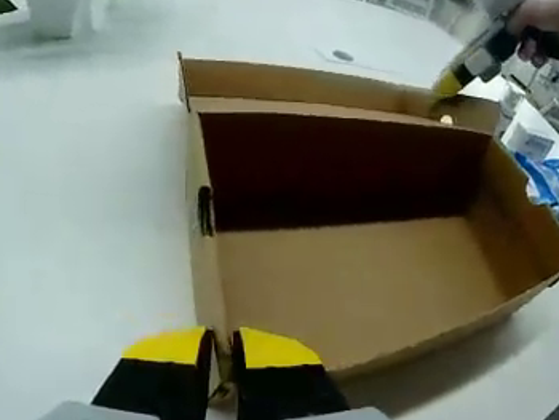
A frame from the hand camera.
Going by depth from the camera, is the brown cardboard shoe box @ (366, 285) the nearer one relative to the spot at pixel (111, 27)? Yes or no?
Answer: Yes.
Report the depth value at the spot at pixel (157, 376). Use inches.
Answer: That's 3.0 in.
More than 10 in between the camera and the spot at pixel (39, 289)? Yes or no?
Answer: No.
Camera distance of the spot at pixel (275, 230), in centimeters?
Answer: It's about 24.6 cm away.
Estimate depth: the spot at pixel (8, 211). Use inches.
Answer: I'd say 8.1 in.
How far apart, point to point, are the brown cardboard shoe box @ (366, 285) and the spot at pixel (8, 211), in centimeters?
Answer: My estimate is 28.4 cm.
